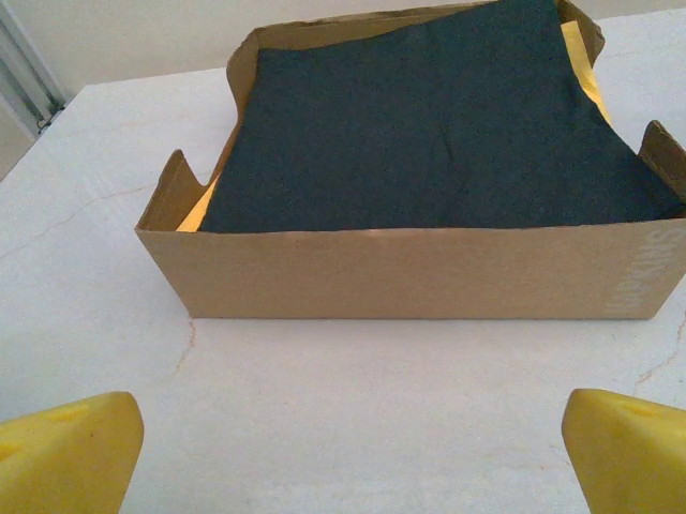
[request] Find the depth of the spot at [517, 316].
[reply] 0.173 m
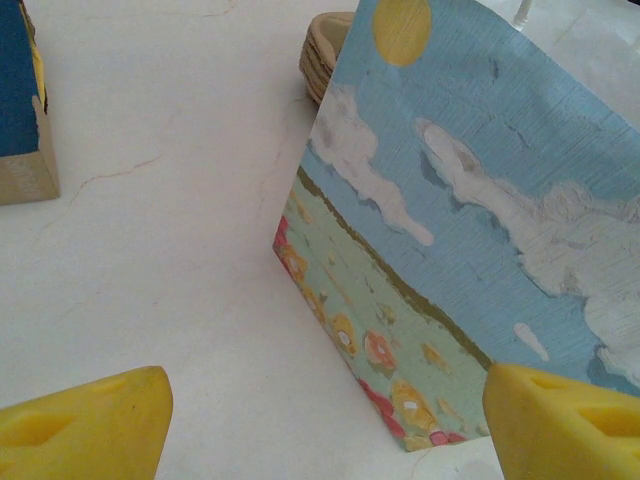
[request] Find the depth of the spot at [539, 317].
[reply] 0.175 m
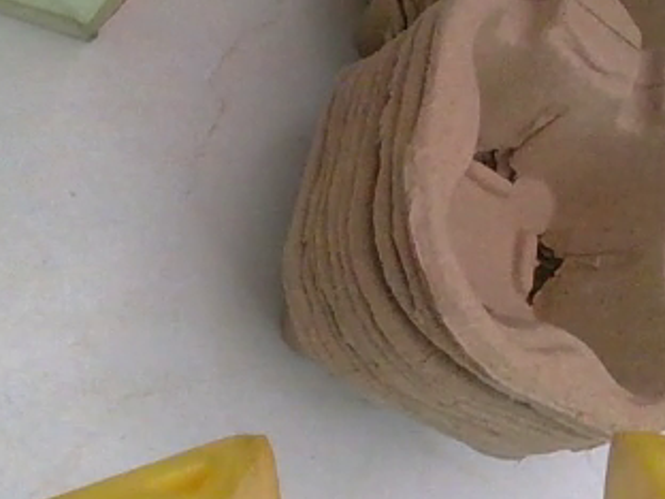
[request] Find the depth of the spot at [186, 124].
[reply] 0.247 m
